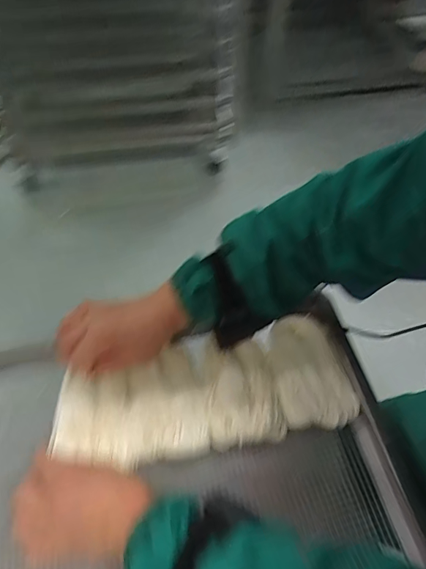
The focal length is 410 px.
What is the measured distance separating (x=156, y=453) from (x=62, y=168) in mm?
1458

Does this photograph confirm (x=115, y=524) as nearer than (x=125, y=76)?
Yes

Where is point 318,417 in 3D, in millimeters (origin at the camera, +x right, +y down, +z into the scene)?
(118, 149, 460)

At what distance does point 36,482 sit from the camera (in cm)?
39.1

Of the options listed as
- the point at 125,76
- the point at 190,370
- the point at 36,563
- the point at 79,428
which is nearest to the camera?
the point at 36,563

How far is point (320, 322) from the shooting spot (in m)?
0.532

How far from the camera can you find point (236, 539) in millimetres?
321

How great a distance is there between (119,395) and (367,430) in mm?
283

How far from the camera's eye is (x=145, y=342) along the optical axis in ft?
1.554

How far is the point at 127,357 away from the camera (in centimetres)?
47.2

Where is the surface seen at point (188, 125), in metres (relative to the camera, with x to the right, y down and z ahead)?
(-0.096, -0.622, 1.614)

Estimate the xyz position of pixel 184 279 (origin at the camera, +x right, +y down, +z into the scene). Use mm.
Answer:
(-31, -6, 458)

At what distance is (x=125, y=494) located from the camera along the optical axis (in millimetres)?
402

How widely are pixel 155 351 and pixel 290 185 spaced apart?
1935 mm

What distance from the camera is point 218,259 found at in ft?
1.510

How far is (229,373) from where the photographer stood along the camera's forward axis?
48.6 centimetres

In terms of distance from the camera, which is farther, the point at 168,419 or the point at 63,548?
the point at 168,419

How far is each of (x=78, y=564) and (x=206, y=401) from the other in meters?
0.193

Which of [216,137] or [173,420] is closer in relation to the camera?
[173,420]

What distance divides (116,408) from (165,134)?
1424 mm

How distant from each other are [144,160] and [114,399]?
5.337 feet

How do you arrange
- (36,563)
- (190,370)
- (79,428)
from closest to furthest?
(36,563) < (79,428) < (190,370)

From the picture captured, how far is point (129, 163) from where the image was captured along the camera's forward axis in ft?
6.148
